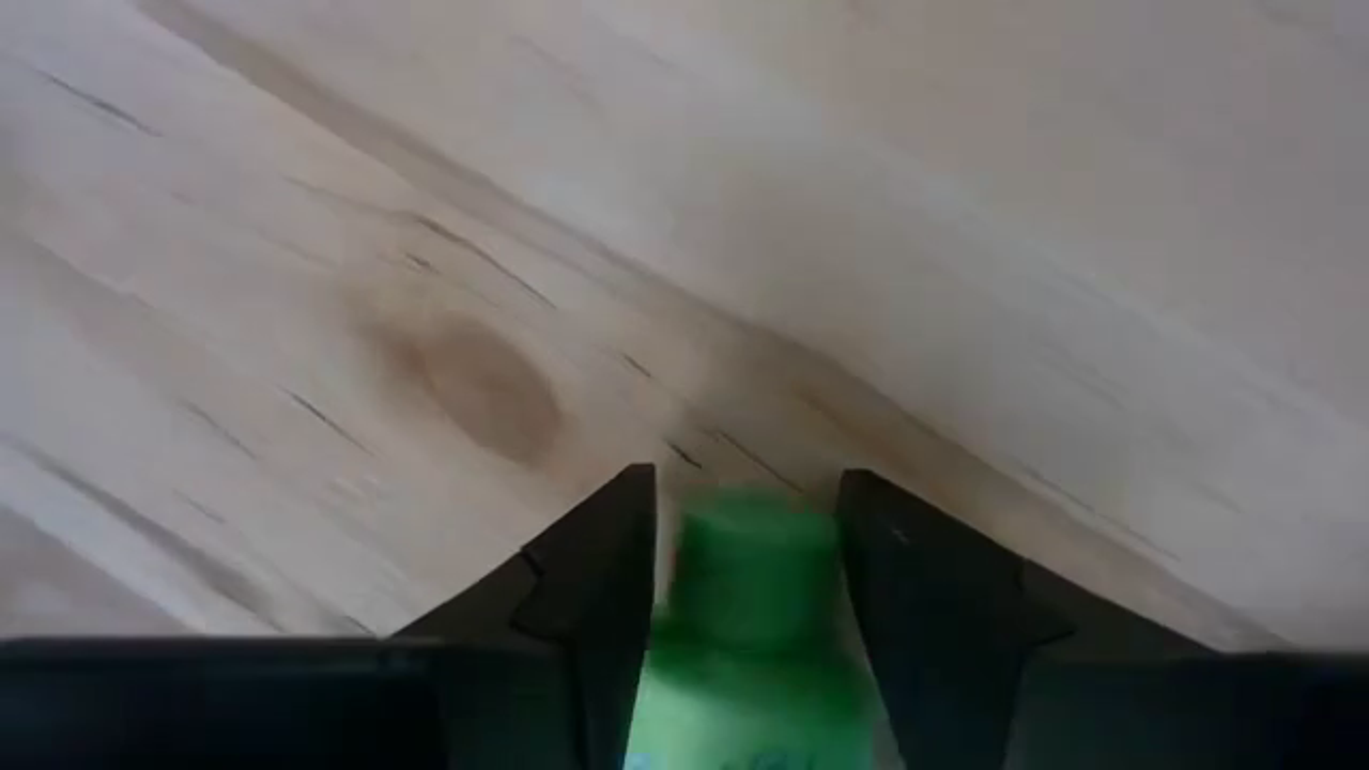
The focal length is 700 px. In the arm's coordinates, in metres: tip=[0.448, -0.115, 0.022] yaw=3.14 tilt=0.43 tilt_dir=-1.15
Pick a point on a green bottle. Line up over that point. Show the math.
Green bottle: at (754, 691)
Going straight down, the gripper lands at: (753, 511)
Error right in the image ~ 0.001 m
Error up in the image ~ -0.021 m
Image right, in the arm's axes = (cos(yaw), sin(yaw)) = (cos(3.14), sin(3.14)) = (-1.000, 0.002)
Image up, in the arm's axes = (-sin(yaw), cos(yaw)) = (-0.002, -1.000)
Move = error right * image right + error up * image up = 0.001 * (-1.000, 0.002) + (-0.021) * (-0.002, -1.000) = (-0.001, 0.021) m
Goal = tip + move = (0.448, -0.115) + (-0.001, 0.021) = (0.447, -0.094) m
Length of the move = sqrt((-0.001)**2 + 0.021**2) = 0.021 m
Lined up before the move (within 0.02 m)? 0.021 >= 0.02, so no
